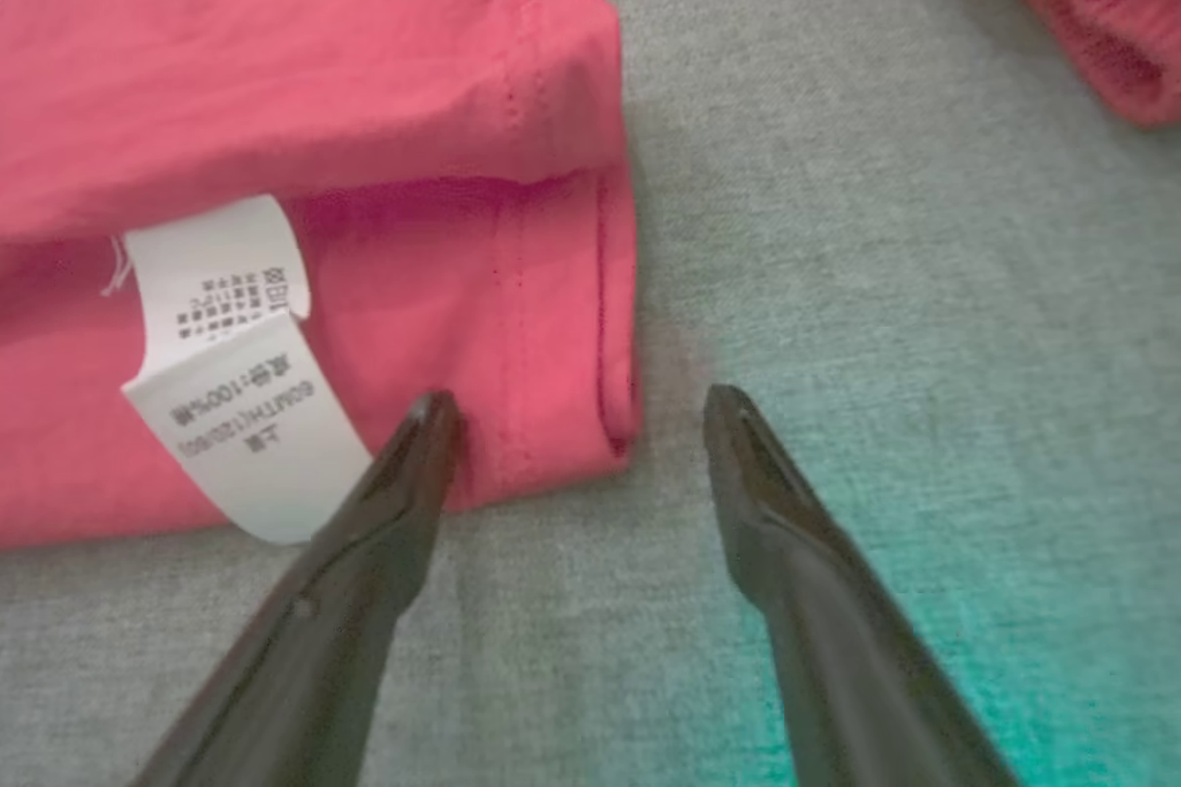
### Sanity check: how long is the white care label at (238, 424) really? (Unit: m)
0.056 m

### Estimate the white care label at (238, 424)'s real width, not how big it looks in the image. (Unit: m)
0.025 m

### When you look at this photo, can you tell me which of the two, the white care label at (238, 424) or the red garment at (112, 59), is positioned farther away from the camera that took it?
the red garment

### In the actual world, the white care label at (238, 424) is how far from the red garment at (112, 59)? (Unit: m)
0.140 m

